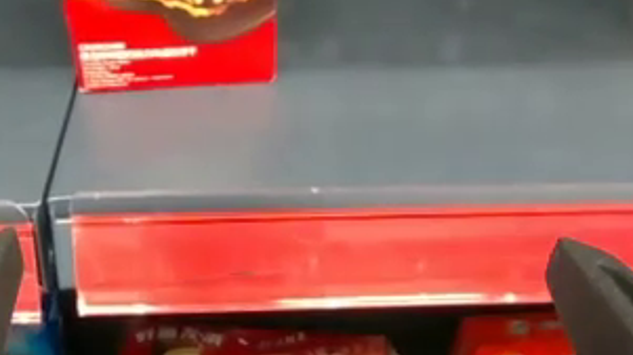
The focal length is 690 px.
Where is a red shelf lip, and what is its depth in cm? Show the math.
Pixel: (167, 263)
Opposite edges: (493, 207), (495, 304)
Span in pixels = sqrt((495 - 493)^2 + (304 - 207)^2) = 97 px
True span: about 3.8 cm
Distance from the camera = focal length * true span / span in pixels = 690 * 3.8 / 97 = 27.0 cm
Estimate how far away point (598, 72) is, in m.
0.337
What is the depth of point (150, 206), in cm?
26.0
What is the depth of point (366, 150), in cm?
28.3
